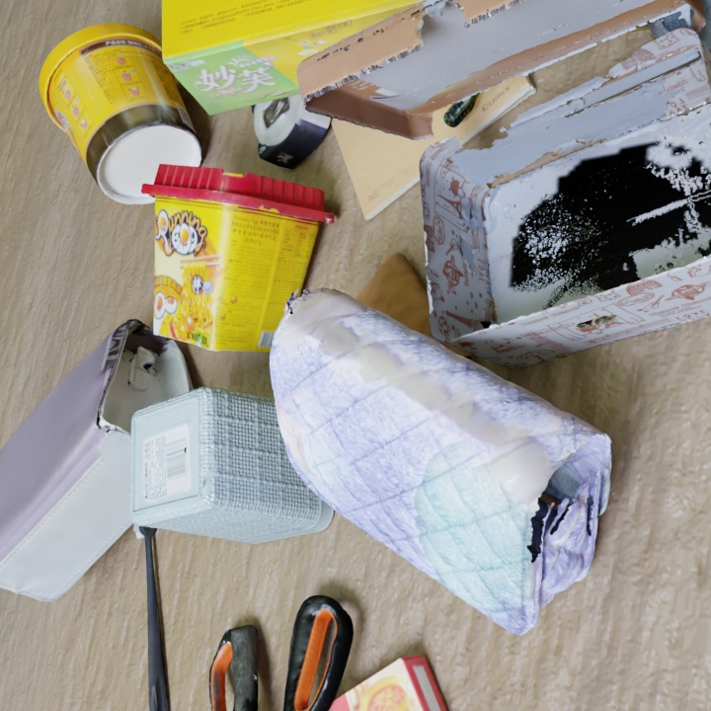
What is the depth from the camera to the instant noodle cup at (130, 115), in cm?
78.5
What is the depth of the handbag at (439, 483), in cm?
49.7
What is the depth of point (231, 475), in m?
0.565
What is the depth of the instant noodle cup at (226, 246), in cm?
66.4
